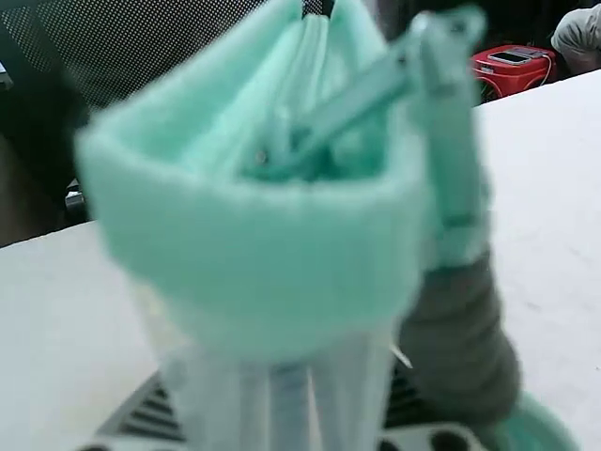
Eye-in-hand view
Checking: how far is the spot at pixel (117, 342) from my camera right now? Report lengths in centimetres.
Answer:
30.1 centimeters
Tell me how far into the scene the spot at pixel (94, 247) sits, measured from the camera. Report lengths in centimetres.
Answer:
39.7 centimeters
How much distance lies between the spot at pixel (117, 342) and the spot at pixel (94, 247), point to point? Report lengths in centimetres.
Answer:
13.1 centimeters
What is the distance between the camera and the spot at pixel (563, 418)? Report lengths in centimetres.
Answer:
21.5 centimeters
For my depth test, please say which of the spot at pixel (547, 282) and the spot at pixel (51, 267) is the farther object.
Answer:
the spot at pixel (51, 267)
